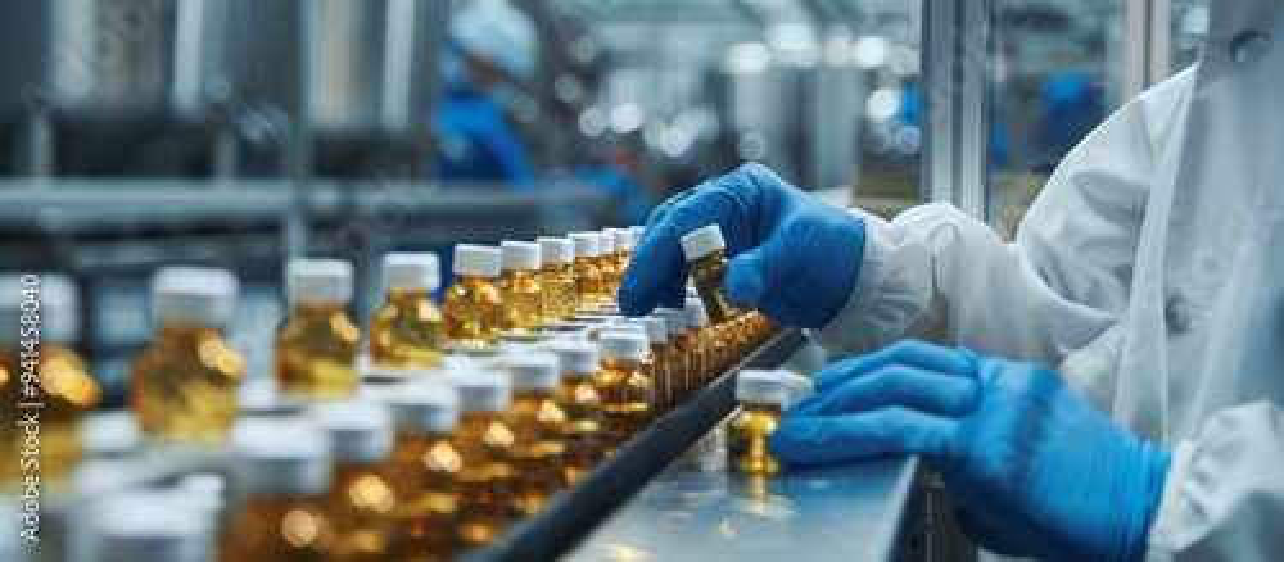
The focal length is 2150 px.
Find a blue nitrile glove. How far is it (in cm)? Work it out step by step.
Position in the image: (758, 247)
Edges: (638, 247), (864, 252)
Apparent size = √((864 − 638)² + (252 − 247)²) = 226 px
Actual size ≈ 12.3 cm
Distance from the camera = focal length × actual size ÷ apparent size = 2150 × 12.3 ÷ 226 = 117.0 cm
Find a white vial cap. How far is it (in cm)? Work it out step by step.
Position in the image: (283, 458)
Edges: (234, 445), (332, 468)
Apparent size = √((332 − 234)² + (468 − 445)²) = 101 px
Actual size ≈ 3.0 cm
Distance from the camera = focal length × actual size ÷ apparent size = 2150 × 3.0 ÷ 101 = 63.9 cm
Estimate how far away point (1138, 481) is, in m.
0.96
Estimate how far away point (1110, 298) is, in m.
1.25
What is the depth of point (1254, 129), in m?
1.07
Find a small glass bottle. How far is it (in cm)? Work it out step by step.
Position in the image: (188, 357)
Edges: (181, 440), (196, 268)
Apparent size = √((196 − 181)² + (440 − 268)²) = 173 px
Actual size ≈ 5.6 cm
Distance from the camera = focal length × actual size ÷ apparent size = 2150 × 5.6 ÷ 173 = 69.6 cm
